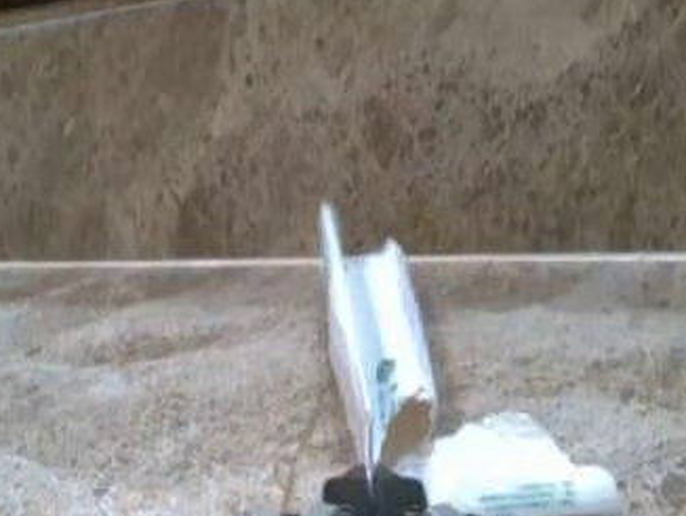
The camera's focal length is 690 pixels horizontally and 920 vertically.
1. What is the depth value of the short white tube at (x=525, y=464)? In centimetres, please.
20.7
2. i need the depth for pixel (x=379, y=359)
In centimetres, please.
24.3
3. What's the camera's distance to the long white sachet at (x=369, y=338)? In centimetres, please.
25.1
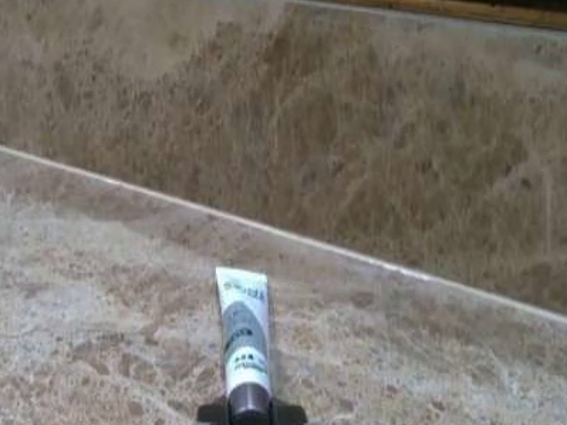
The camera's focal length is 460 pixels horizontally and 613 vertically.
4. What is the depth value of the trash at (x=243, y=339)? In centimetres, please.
23.0
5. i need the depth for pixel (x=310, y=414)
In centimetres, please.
22.5
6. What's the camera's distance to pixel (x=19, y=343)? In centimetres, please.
23.7
